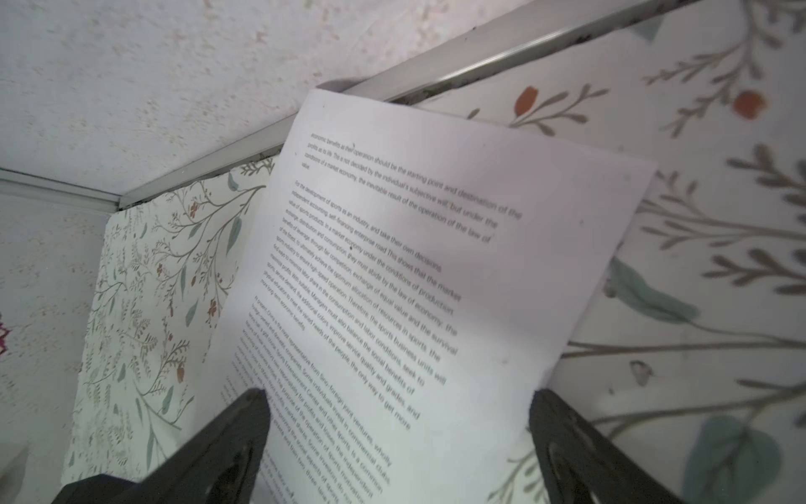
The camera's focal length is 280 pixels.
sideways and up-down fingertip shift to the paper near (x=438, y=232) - right by 1.9 cm, up by 3.5 cm
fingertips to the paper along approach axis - 5.6 cm
